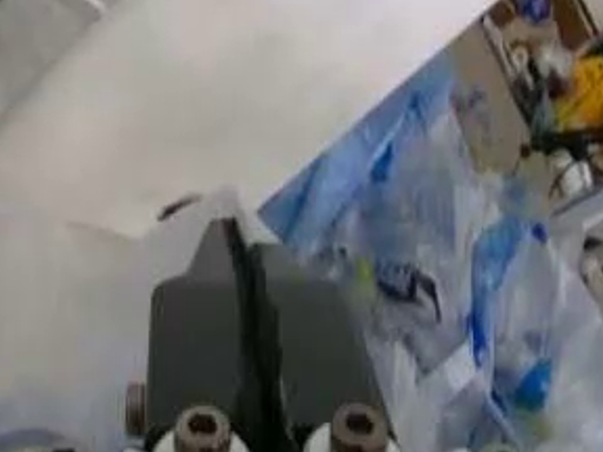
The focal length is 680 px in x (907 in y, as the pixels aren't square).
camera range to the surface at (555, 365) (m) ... 1.063
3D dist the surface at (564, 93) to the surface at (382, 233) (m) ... 3.531
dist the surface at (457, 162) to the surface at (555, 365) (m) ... 0.266
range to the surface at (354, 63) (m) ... 0.664
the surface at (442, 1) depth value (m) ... 0.657
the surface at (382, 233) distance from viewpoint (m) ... 1.050
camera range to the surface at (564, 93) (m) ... 4.251
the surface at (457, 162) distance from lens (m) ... 1.109
